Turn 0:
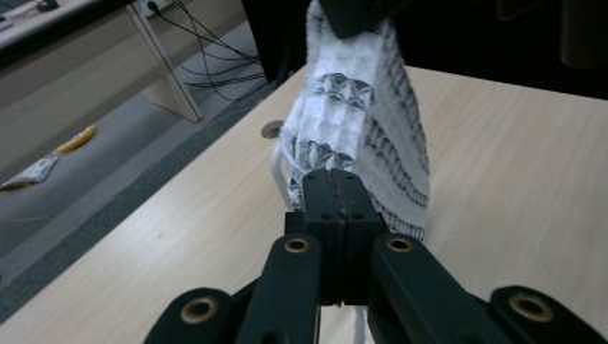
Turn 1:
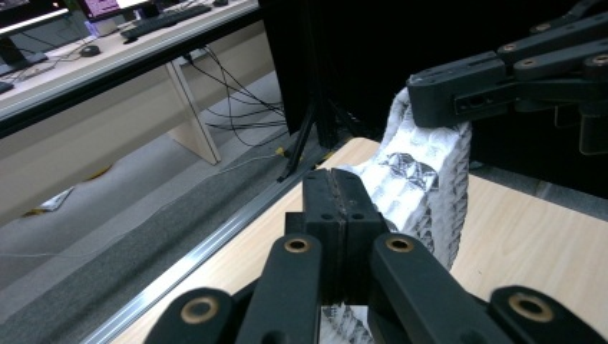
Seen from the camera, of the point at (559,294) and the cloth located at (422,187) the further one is the point at (559,294).
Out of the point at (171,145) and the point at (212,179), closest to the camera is the point at (212,179).
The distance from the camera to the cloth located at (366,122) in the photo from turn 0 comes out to 14 cm.
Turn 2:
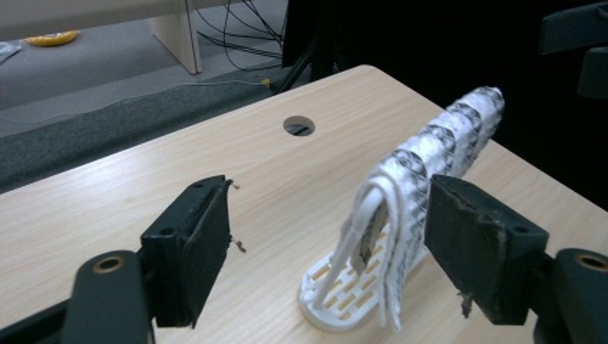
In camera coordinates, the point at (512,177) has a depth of 45 cm.
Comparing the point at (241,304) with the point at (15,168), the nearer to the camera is the point at (241,304).
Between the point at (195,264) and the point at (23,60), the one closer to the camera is the point at (195,264).
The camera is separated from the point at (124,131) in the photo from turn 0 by 187 cm.
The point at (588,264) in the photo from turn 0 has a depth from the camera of 30 cm.
